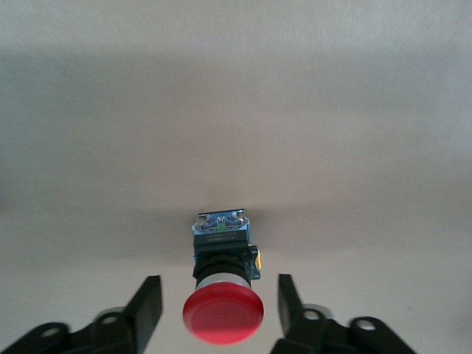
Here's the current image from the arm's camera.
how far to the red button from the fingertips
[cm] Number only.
3.1
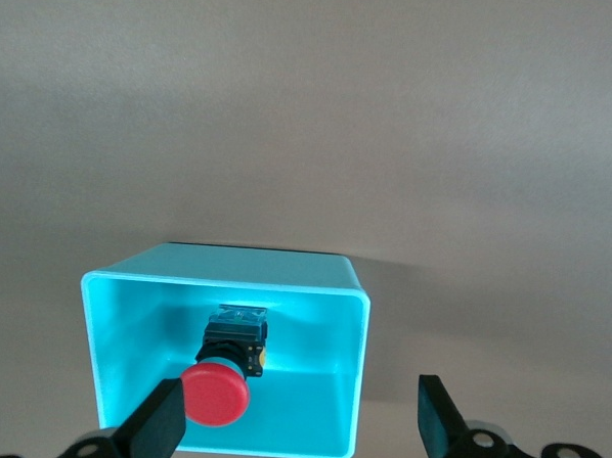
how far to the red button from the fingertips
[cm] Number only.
6.6
